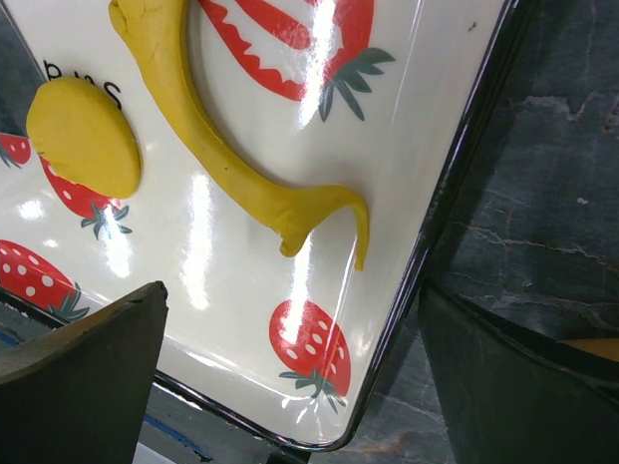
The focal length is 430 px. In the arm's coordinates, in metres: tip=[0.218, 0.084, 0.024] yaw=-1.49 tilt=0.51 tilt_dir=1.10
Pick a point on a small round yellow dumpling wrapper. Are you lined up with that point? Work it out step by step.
Small round yellow dumpling wrapper: at (79, 129)
Going straight down, the gripper lands at: (313, 261)
Gap right in the image ≈ -0.100 m
Gap up in the image ≈ 0.037 m
Image right, in the arm's axes = (cos(yaw), sin(yaw)) = (cos(-1.49), sin(-1.49)) = (0.081, -0.997)
Image up, in the arm's axes = (-sin(yaw), cos(yaw)) = (0.997, 0.081)
Move = gap right × image right + gap up × image up = -0.100 × (0.081, -0.997) + 0.037 × (0.997, 0.081) = (0.029, 0.103) m
Target = tip + move = (0.218, 0.084) + (0.029, 0.103) = (0.247, 0.187) m
Distance to move = √(0.029² + 0.103²) = 0.107 m
Lined up (within 0.02 m)? 0.107 ≥ 0.02, so no
